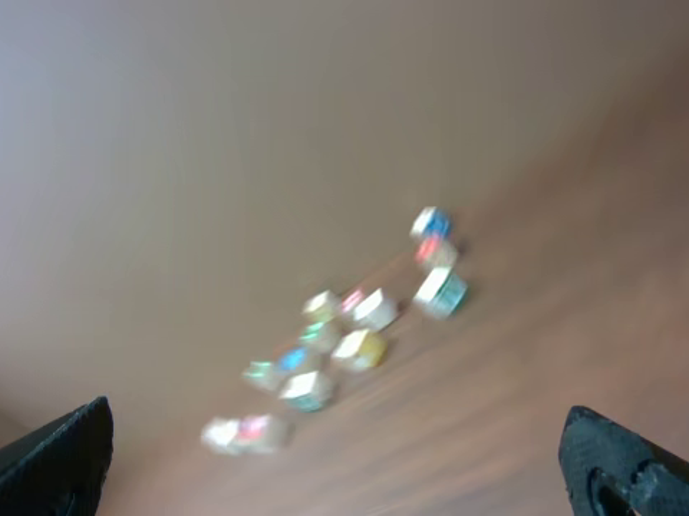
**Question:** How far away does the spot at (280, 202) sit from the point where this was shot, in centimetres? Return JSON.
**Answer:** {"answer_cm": 62.0}

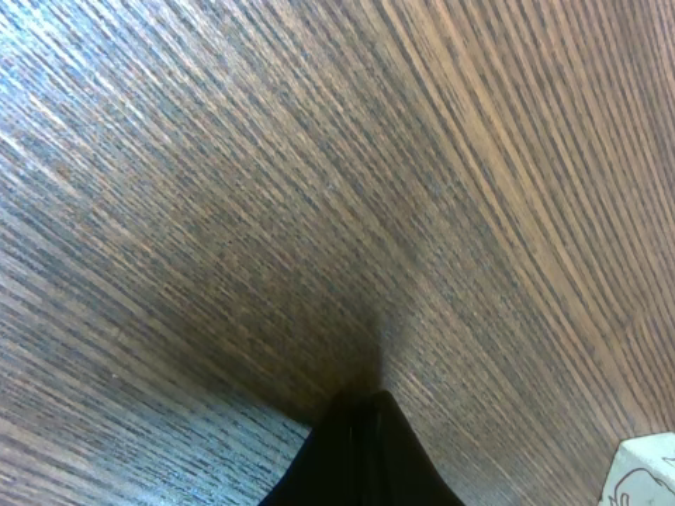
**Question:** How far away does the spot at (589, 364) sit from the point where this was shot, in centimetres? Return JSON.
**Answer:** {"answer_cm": 12.4}

